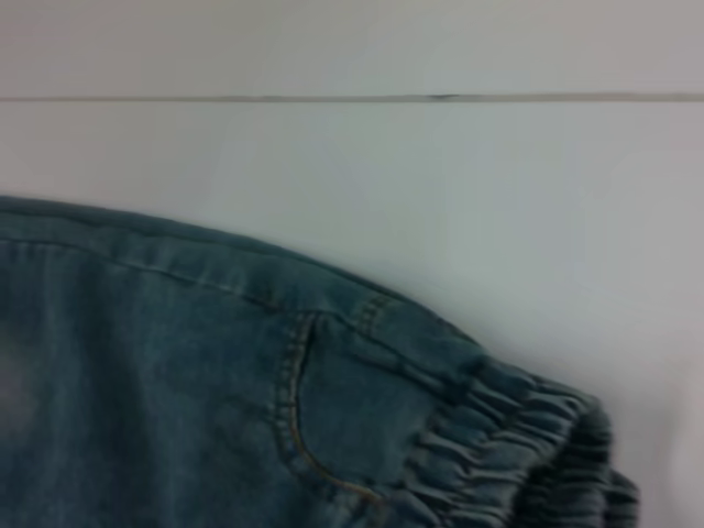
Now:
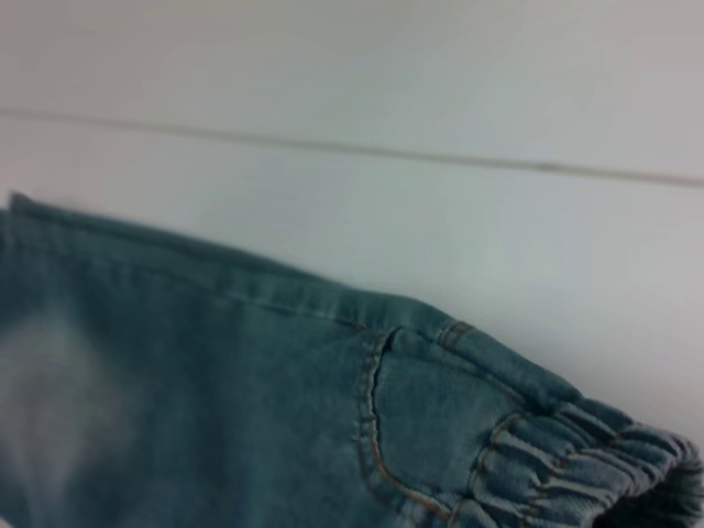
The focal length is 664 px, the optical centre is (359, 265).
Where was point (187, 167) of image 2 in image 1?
[85, 139]
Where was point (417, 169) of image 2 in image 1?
[318, 117]
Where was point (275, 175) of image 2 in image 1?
[176, 138]
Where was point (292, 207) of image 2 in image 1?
[195, 169]
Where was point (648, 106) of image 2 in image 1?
[538, 29]
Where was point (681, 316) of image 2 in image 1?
[577, 235]
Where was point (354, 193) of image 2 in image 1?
[257, 148]
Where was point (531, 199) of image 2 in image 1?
[430, 136]
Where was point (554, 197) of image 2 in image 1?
[453, 131]
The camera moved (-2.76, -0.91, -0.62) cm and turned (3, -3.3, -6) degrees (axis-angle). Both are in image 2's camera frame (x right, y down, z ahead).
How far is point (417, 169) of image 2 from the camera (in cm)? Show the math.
In image 1: (318, 117)
Lens distortion: small
Without the rotation = (318, 117) rotated by (-3, 3.3, 6) degrees = (370, 152)
Parallax in x = 370 - 417 = -47 px
Pixels from centre = 370 - 359 = 11 px
Depth = (focal length * move right - pixels from centre * move ahead) / parallax = (664 * (-2.76) - 11 * (-0.62)) / (-47) = (-1832.64 - (-6.82)) / (-47) = -1825.82 / (-47) = 38.8 cm
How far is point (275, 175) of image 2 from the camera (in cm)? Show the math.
In image 1: (176, 138)
Lens distortion: small
Without the rotation = (176, 138) rotated by (-3, 3.3, 6) degrees = (230, 159)
Parallax in x = 230 - 275 = -45 px
Pixels from centre = 230 - 359 = -129 px
Depth = (focal length * move right - pixels from centre * move ahead) / parallax = (664 * (-2.76) - (-129) * (-0.62)) / (-45) = (-1832.64 - 79.98) / (-45) = -1912.62 / (-45) = 42.5 cm
